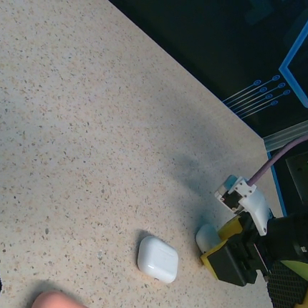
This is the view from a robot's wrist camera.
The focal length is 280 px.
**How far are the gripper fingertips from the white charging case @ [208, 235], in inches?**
13.8 inches

